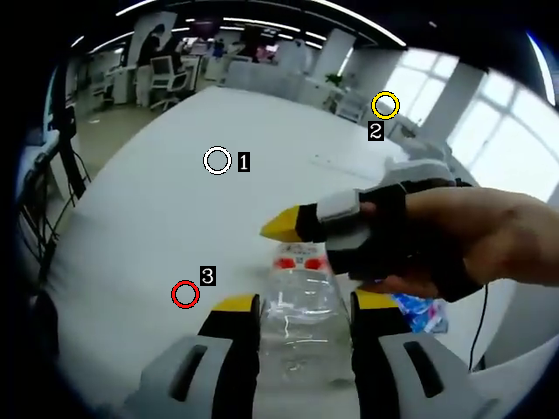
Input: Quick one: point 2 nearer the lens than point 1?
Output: no
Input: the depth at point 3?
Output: 159 mm, roughly.
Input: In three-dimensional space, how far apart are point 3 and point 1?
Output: About 252 mm, straight-line.
